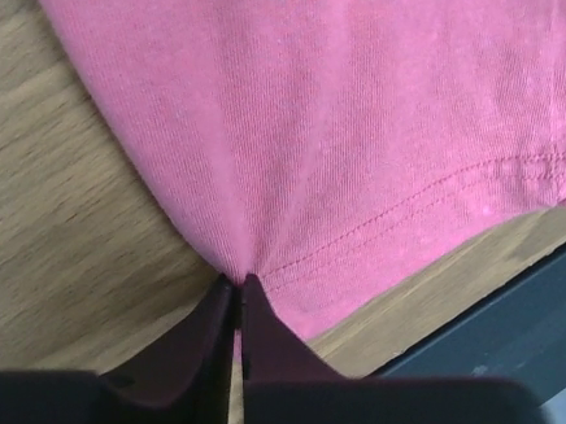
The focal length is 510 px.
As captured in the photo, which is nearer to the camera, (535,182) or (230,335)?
(230,335)

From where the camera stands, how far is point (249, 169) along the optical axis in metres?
0.131

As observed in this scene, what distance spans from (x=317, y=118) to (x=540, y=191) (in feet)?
0.321

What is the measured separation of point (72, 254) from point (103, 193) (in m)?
0.018

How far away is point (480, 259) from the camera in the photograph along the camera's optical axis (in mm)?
206

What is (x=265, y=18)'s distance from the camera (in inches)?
4.44

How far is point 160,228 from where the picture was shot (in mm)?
131

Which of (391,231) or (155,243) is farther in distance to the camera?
(391,231)

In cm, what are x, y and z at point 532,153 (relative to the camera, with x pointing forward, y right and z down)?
(17.5, 8.4, -2.0)

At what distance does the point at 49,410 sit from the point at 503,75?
0.516 ft

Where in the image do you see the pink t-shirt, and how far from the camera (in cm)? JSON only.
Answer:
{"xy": [358, 97], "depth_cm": 13.5}

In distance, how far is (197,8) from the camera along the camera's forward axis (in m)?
0.106

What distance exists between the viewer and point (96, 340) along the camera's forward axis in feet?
0.459

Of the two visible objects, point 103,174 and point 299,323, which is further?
point 299,323

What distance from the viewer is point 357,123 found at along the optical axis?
0.140 m

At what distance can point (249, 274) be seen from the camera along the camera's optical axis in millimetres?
144

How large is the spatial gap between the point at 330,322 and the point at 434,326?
2.59 inches

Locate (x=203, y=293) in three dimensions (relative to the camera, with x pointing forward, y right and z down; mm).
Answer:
(149, -24, 24)
